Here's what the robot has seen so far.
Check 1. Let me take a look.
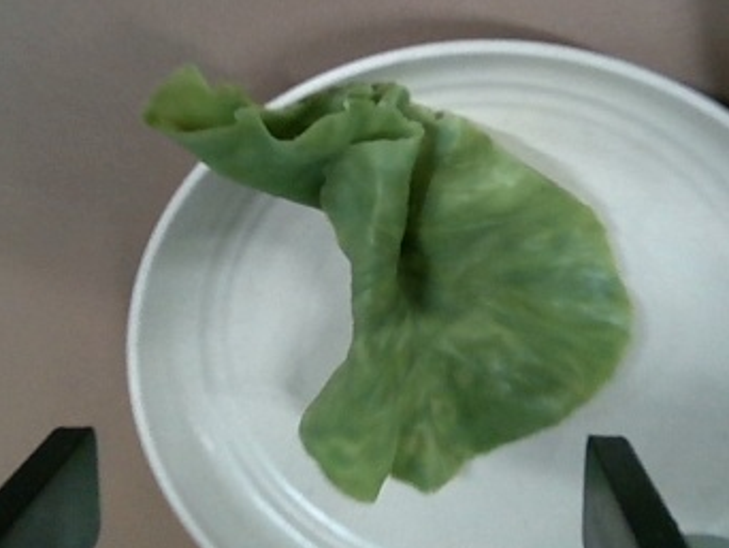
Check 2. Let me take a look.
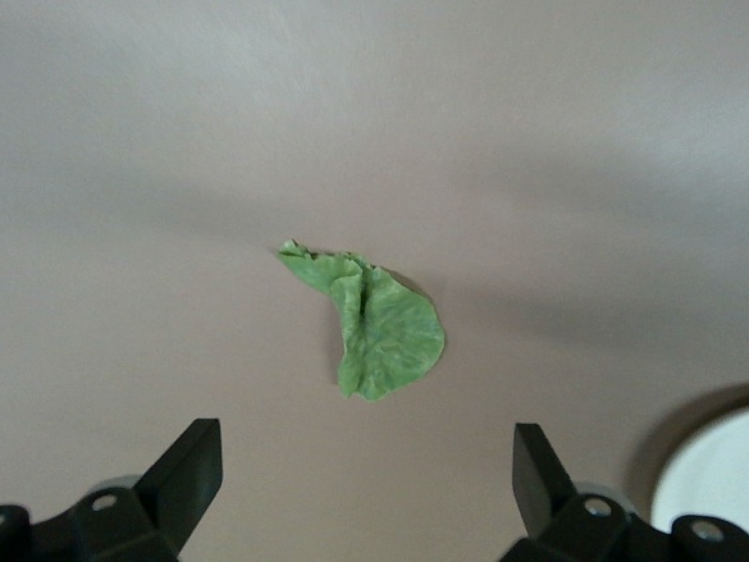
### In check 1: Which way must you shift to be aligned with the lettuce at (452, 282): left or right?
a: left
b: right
b: right

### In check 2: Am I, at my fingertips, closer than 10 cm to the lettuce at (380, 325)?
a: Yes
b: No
b: No

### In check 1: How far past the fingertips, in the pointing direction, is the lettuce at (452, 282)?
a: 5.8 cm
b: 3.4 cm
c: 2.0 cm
a: 5.8 cm

